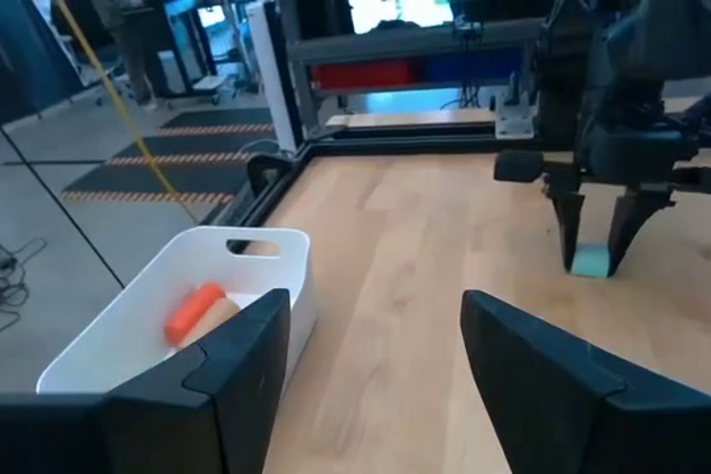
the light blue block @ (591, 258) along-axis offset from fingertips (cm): 25.9
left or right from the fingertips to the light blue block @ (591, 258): right
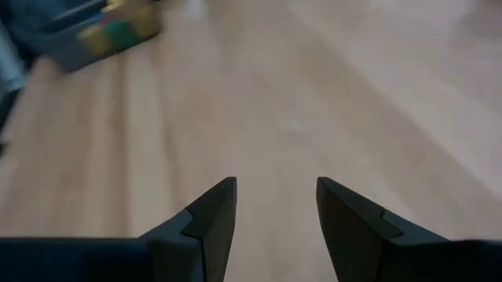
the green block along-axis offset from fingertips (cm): 31.7
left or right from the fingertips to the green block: left
